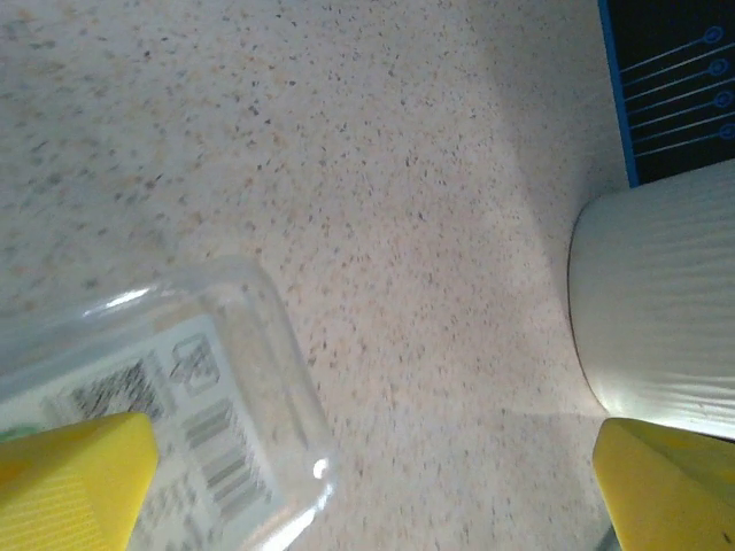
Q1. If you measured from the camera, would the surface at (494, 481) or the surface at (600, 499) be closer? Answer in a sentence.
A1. In the depth comparison of the surface at (494, 481) and the surface at (600, 499), the closer one is the surface at (494, 481).

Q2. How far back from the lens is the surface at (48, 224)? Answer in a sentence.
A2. The range from the camera to the surface at (48, 224) is 140 mm.

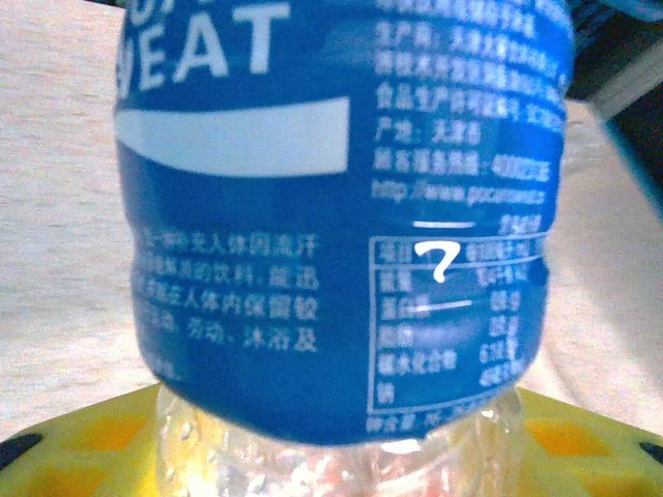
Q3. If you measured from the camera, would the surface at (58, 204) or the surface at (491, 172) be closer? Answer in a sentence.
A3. In the depth comparison of the surface at (58, 204) and the surface at (491, 172), the closer one is the surface at (491, 172).

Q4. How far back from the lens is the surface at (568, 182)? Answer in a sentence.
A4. The range from the camera to the surface at (568, 182) is 552 mm.

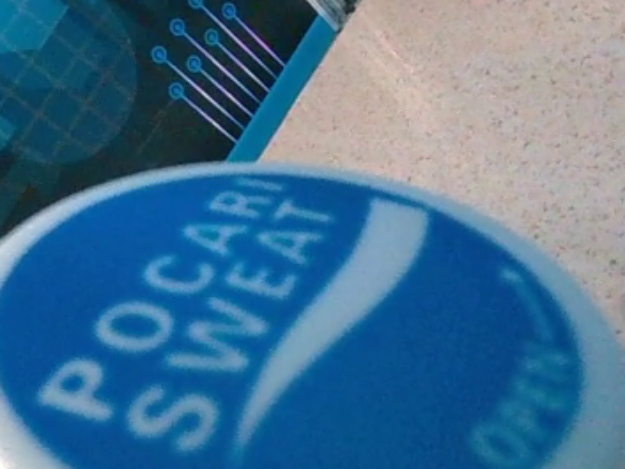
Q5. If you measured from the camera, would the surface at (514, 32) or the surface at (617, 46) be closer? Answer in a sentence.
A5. In the depth comparison of the surface at (514, 32) and the surface at (617, 46), the closer one is the surface at (617, 46).

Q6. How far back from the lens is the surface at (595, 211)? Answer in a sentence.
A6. The range from the camera to the surface at (595, 211) is 449 mm.

